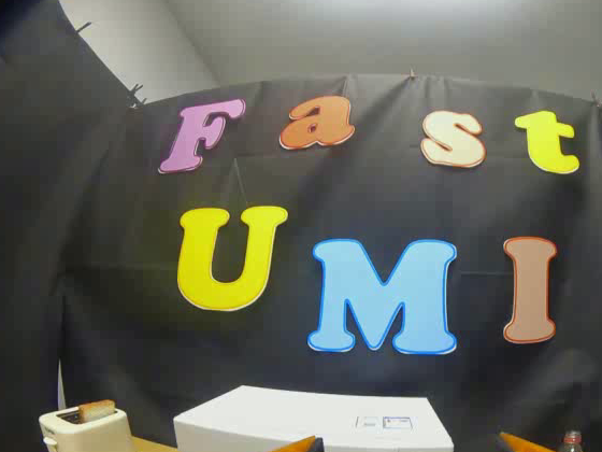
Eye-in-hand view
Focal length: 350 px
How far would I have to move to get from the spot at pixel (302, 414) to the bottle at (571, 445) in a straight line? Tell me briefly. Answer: Just about 42.7 centimetres.
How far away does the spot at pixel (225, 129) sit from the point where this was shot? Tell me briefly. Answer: It's about 112.9 centimetres away.
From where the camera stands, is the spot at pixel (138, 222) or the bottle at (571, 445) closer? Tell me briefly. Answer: The bottle at (571, 445), it seems.
